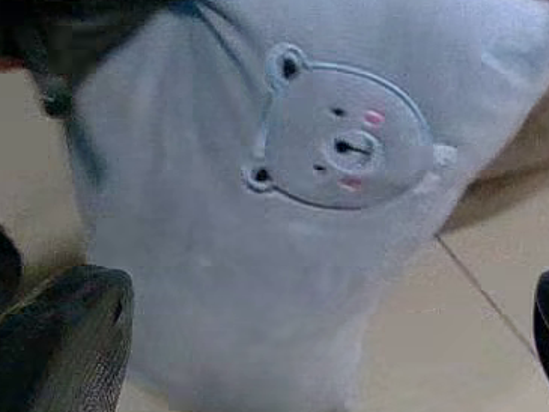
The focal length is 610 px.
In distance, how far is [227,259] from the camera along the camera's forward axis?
373 millimetres

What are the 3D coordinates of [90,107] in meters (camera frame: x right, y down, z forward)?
(-0.101, -0.055, 0.342)

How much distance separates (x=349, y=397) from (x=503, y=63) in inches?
13.59

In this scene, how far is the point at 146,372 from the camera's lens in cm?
48.8

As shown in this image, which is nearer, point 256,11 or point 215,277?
point 256,11

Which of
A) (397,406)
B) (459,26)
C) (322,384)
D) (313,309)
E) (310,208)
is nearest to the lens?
(459,26)

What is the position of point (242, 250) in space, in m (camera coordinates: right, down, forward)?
(-0.018, 0.026, 0.365)

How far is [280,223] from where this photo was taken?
1.133 feet

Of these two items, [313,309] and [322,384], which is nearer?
[313,309]

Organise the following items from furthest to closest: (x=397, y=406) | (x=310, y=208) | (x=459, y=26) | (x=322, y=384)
(x=397, y=406)
(x=322, y=384)
(x=310, y=208)
(x=459, y=26)

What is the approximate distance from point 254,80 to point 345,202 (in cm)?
8.2

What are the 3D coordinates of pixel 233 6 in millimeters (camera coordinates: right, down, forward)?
(-18, -92, 286)

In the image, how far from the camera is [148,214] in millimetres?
371

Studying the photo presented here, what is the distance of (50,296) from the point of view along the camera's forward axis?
0.085 meters

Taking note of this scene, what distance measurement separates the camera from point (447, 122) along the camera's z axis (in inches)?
11.57

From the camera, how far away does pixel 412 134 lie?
0.298 metres

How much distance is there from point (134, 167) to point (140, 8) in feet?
0.306

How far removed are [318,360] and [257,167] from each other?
192 millimetres

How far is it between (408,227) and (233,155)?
0.108m

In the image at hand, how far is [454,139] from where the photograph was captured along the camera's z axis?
0.979ft

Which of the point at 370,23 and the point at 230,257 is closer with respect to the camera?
the point at 370,23

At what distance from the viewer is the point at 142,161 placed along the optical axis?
0.350m

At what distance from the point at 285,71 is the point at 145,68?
76 mm
